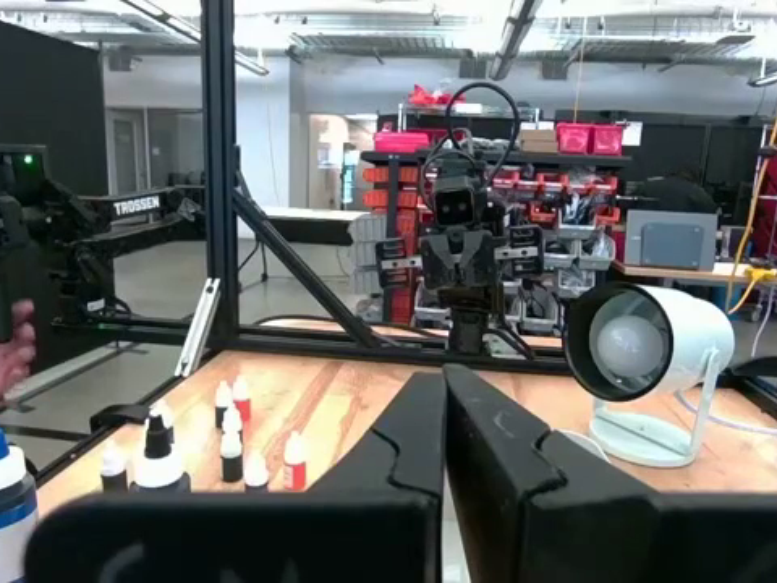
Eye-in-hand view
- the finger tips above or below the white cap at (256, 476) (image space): above
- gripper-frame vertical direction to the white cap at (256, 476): down
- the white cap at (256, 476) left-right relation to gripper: left
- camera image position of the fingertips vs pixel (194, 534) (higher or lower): higher
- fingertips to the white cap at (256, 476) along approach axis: 24 cm
